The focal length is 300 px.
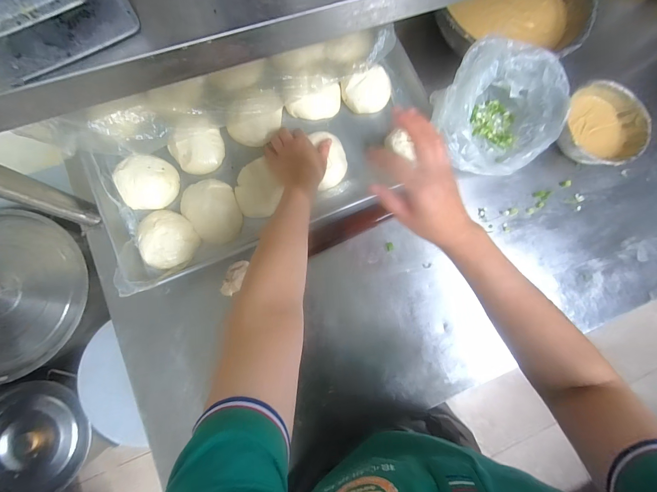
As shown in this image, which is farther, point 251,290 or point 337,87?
point 337,87

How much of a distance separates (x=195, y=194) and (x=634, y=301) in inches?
33.49

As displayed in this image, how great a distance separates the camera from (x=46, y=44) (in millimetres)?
234

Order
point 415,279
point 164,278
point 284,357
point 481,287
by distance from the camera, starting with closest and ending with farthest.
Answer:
point 284,357 → point 481,287 → point 164,278 → point 415,279

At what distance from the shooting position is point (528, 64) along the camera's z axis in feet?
1.80

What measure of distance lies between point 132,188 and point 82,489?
1.37 m

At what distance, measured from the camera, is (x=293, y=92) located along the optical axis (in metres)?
0.56

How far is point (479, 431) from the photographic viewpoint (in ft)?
4.47

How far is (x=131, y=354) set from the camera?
48.9cm

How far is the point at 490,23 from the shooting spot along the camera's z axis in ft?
2.06

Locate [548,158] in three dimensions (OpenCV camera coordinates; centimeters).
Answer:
(46.8, -18.6, 64.3)

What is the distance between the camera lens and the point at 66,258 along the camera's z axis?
34.82 inches

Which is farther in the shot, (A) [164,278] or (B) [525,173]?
(B) [525,173]

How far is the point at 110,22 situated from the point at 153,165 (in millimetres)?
298

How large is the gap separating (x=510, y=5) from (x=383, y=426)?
87.7 centimetres

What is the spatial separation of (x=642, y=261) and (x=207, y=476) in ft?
2.70

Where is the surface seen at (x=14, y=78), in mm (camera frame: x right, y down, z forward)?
(-251, -135, 242)

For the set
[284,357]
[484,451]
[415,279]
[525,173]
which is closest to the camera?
[284,357]

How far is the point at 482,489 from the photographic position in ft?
0.74

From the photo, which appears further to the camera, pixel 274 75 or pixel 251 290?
pixel 274 75

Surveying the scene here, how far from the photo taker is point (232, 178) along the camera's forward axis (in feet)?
1.80

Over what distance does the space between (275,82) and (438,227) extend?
420mm

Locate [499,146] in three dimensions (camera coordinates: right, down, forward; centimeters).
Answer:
(34.8, -20.3, 61.4)
